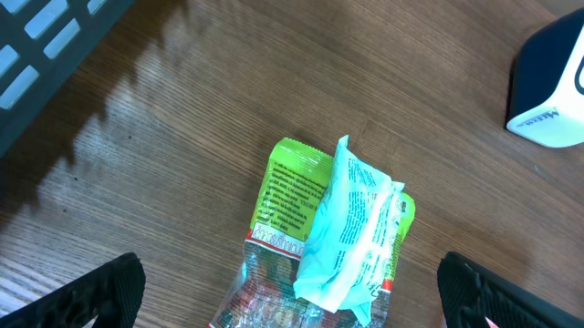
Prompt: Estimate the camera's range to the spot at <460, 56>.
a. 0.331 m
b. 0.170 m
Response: a

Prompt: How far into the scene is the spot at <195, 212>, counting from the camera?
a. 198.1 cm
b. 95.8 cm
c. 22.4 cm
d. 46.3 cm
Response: c

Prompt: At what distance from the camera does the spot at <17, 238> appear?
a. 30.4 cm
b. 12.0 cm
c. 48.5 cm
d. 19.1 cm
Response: d

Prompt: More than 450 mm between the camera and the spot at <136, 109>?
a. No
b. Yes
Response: a

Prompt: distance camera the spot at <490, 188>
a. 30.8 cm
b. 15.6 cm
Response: a

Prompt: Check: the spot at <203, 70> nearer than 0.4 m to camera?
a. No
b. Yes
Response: b

